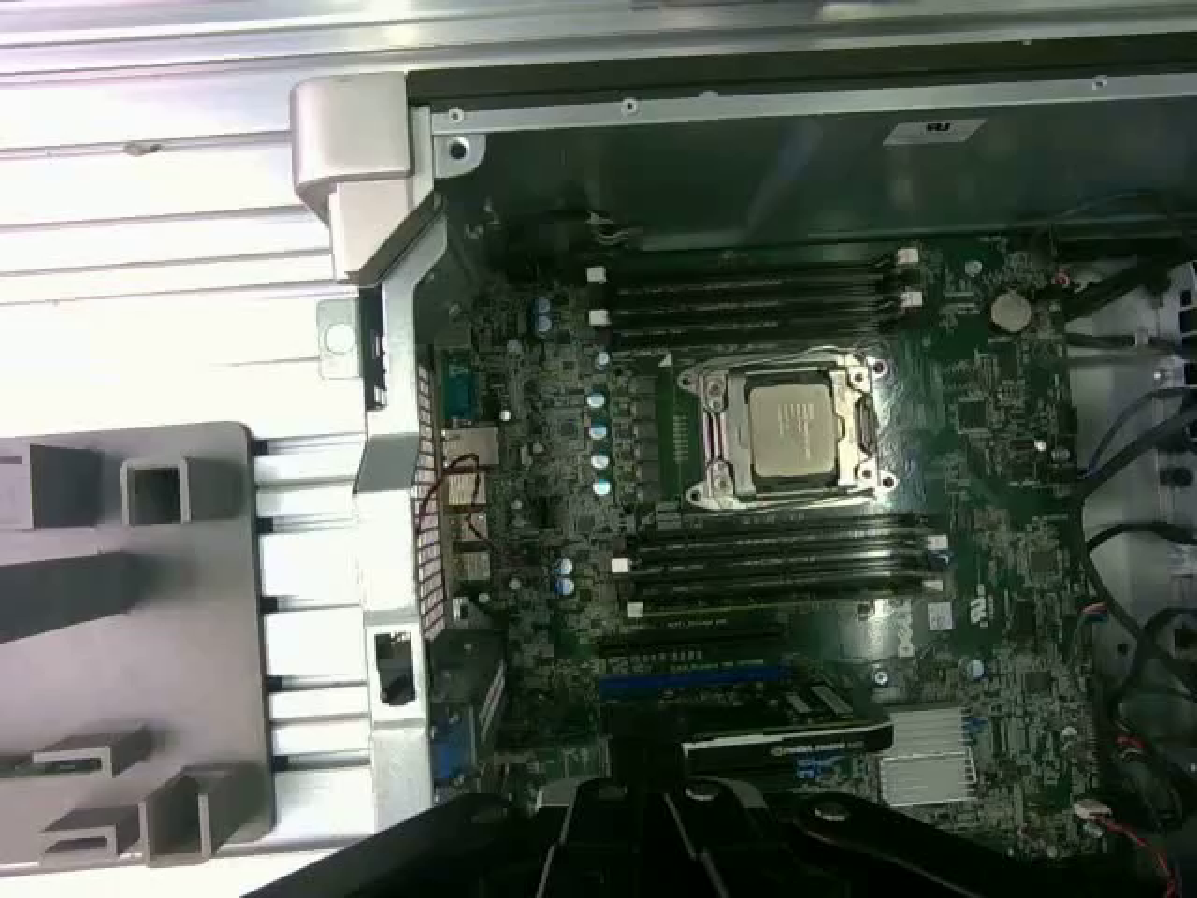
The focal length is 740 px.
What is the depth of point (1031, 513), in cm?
36.1
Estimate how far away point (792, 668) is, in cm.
35.2
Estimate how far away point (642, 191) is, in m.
0.29
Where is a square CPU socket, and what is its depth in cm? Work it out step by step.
Location: (792, 416)
Endpoints: (791, 385), (797, 478)
Size in the image = √((797 - 791)² + (478 - 385)²) = 93 px
Actual size ≈ 4.4 cm
Distance = focal length × actual size / size in the image = 740 × 4.4 / 93 = 35.0 cm
